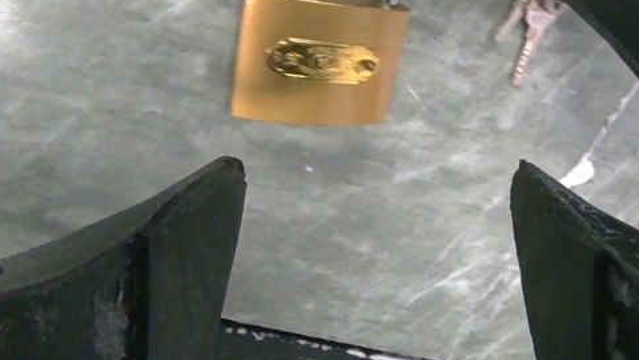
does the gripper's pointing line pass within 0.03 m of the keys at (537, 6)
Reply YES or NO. NO.
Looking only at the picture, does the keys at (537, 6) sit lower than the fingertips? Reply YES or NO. NO.
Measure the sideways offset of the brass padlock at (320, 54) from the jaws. 0.021 m to the left.
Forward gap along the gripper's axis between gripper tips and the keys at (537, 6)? Roughly 0.097 m.
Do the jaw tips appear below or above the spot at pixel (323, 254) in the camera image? Above.
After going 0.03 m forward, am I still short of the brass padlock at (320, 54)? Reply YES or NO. YES.
